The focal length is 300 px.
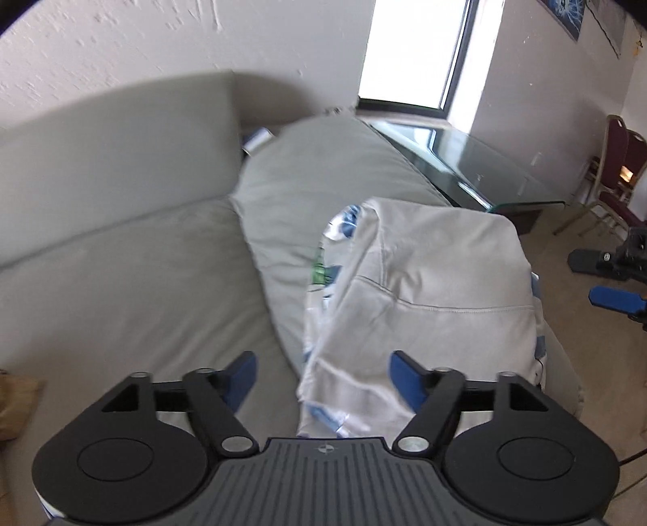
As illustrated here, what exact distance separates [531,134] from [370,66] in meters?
0.961

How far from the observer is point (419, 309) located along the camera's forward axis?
11.32 inches

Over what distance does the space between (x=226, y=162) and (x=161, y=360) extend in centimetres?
39.5

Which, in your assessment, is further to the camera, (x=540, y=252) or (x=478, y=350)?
(x=540, y=252)

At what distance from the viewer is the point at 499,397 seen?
74 millimetres

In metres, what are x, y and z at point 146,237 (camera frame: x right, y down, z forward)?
(-0.308, -0.077, 0.437)

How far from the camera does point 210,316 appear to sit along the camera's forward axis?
35.3 cm

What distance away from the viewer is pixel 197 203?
520mm

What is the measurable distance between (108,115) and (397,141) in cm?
68.5

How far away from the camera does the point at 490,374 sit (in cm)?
23.3

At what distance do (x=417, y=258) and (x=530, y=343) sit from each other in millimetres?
147

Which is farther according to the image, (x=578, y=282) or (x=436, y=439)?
(x=578, y=282)

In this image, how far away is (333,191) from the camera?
44.6cm

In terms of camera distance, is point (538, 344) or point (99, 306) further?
point (99, 306)

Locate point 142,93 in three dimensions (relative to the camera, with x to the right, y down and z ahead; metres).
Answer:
(-0.351, -0.358, 0.403)

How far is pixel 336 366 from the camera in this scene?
0.261m

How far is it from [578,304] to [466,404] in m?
1.556

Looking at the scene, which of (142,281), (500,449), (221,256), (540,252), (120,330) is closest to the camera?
(500,449)

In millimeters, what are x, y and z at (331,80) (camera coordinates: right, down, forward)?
(5, -528, 658)

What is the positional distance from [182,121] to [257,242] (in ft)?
0.965

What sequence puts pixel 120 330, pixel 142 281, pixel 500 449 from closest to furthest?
pixel 500 449
pixel 120 330
pixel 142 281

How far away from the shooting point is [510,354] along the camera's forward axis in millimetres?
235

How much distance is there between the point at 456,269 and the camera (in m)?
0.297
